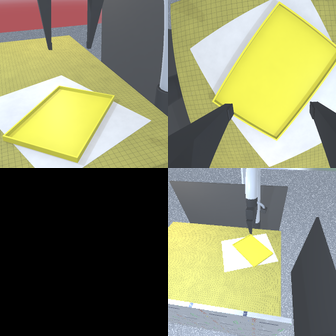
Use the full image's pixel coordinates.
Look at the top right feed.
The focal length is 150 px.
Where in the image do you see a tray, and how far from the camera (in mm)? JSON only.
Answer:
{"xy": [278, 72], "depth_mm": 361}

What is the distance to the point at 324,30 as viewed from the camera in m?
0.326

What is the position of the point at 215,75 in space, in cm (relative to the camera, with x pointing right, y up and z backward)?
(-9.4, 2.0, -38.3)

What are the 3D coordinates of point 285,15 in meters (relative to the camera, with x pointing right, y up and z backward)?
(0.076, 0.163, -0.326)

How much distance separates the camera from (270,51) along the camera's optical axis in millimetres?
351

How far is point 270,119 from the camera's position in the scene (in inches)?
15.46

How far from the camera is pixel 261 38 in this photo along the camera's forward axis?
34.6 cm

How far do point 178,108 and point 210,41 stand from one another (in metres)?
0.511

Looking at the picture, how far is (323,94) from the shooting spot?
365 mm

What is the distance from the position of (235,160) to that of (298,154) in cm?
20.3

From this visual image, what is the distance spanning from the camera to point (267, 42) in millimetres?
347

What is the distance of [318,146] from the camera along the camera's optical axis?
406 mm

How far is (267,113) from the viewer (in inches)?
15.34
